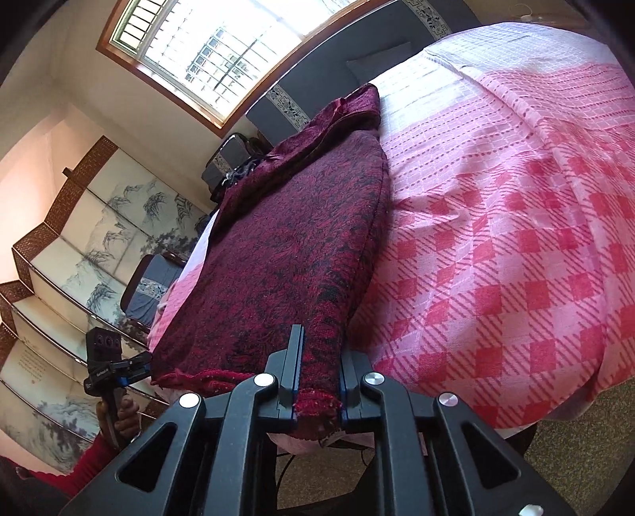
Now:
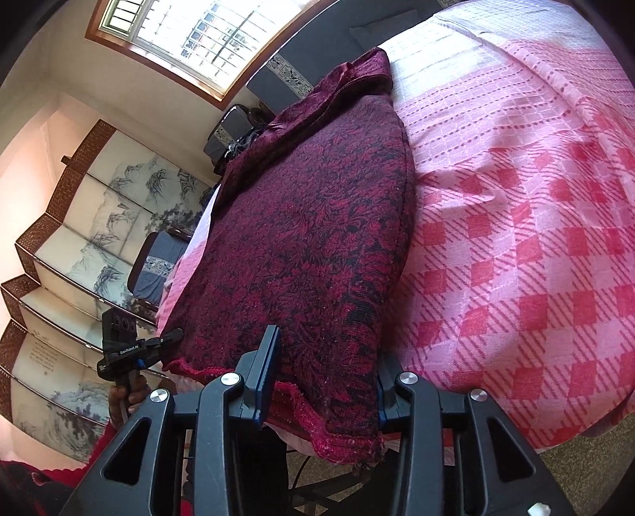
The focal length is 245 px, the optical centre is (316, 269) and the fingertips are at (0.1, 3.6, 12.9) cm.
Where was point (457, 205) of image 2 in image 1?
[426, 225]
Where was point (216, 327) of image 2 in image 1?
[212, 338]
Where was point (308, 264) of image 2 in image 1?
[296, 277]
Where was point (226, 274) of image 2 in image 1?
[224, 291]
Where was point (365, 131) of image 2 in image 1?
[352, 163]
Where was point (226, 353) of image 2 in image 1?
[222, 359]
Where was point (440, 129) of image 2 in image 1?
[418, 160]
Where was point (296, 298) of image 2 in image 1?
[288, 306]
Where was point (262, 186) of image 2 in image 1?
[259, 213]
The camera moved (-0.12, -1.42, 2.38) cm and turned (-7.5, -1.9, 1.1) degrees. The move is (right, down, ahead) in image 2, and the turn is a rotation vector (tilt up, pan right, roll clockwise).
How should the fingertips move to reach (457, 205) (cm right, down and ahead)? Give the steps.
Same point in image 1: (426, 225)
Lens distortion: too large to triangulate
Estimated depth ≈ 11.4 cm
Right of the camera ≈ 7.6 cm
Down from the camera ≈ -3.5 cm
Offset = (right, down, depth) − fingertips = (7.6, -3.5, 11.4) − (0.1, 3.6, 12.9) = (7.5, -7.1, -1.5) cm
Between the fingers? no
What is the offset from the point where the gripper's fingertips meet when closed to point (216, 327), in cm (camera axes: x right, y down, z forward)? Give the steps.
Same point in image 1: (212, 338)
Lens distortion: too large to triangulate
Estimated depth ≈ 21.7 cm
Right of the camera ≈ -9.7 cm
Down from the camera ≈ 5.6 cm
Offset = (right, down, depth) − fingertips = (-9.7, 5.6, 21.7) − (0.1, 3.6, 12.9) = (-9.8, 2.0, 8.8) cm
Between the fingers? no
